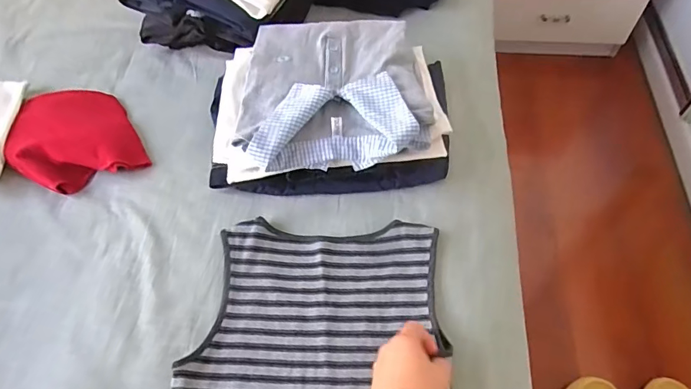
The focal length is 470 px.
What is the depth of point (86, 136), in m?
0.668
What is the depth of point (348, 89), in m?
0.629
